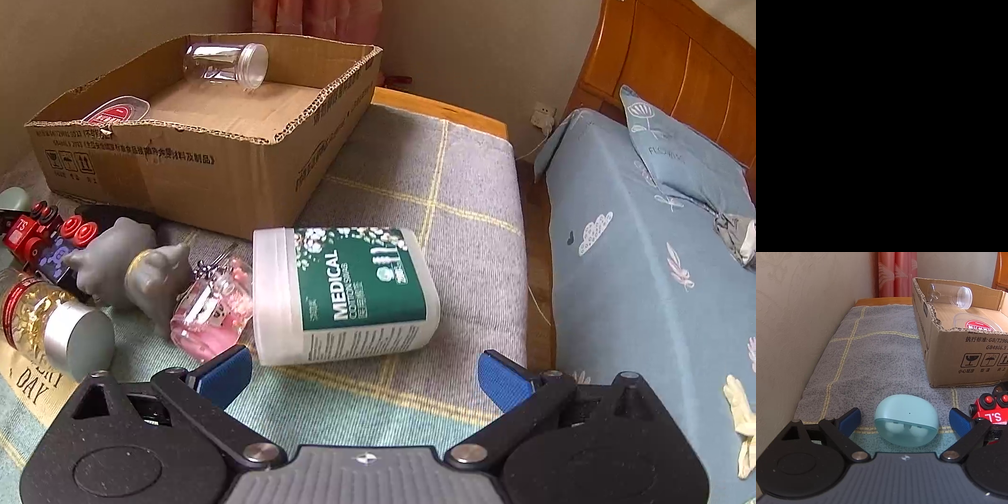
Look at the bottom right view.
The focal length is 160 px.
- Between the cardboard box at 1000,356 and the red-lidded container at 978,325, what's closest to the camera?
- The cardboard box.
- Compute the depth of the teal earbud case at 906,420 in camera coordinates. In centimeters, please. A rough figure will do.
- 12 centimeters.
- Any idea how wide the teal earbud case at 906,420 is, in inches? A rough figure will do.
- 2 inches.
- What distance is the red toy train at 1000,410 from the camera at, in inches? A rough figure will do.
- 5 inches.
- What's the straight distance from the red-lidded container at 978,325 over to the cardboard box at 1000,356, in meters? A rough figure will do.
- 0.06 meters.
